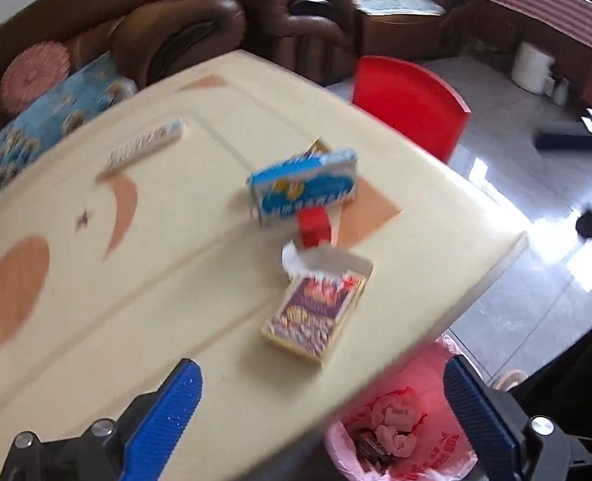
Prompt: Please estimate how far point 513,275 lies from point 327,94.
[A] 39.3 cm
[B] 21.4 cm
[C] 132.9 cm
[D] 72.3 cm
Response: D

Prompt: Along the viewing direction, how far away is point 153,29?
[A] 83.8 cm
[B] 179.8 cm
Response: A

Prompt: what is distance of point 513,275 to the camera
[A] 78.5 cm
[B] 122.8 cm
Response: A

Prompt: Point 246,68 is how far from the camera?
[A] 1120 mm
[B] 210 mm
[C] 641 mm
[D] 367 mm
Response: C

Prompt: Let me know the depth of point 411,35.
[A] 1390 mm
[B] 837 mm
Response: A

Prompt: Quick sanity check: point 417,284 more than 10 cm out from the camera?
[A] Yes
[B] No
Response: A

